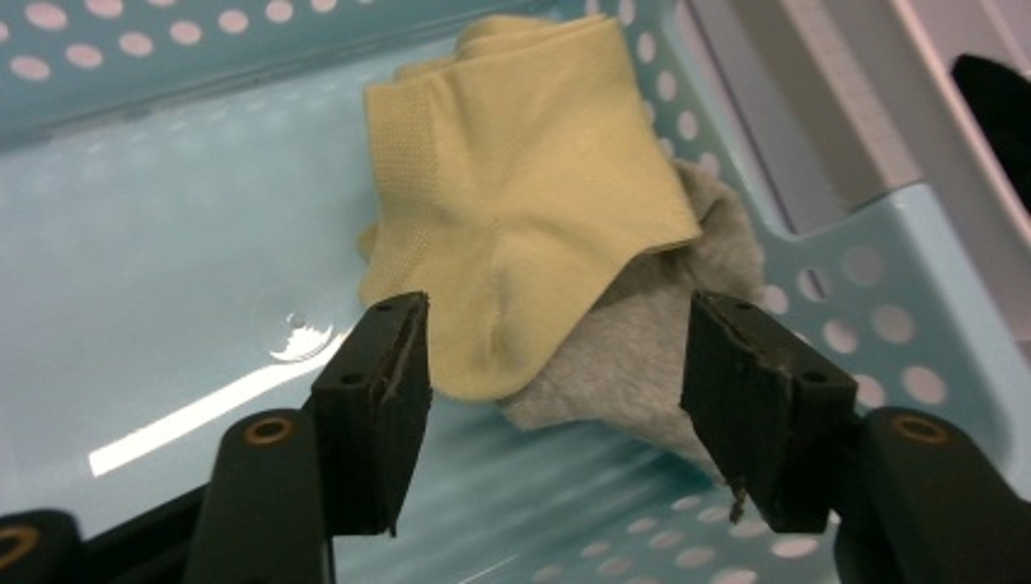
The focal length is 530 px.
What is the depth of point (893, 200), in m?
0.116
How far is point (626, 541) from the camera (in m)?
0.142
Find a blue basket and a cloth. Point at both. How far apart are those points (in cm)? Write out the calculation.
Blue basket: pixel (188, 198), depth ≈ 17.6 cm
Cloth: pixel (528, 186), depth ≈ 14.9 cm
Difference across the image ≈ 11.3 cm
Depth difference = 17.6 - 14.9 = 2.7 cm
Distance = √(difference across the image² + depth difference²) = √(11.3² + 2.7²) = 11.6 cm
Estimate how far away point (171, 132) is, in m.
0.180
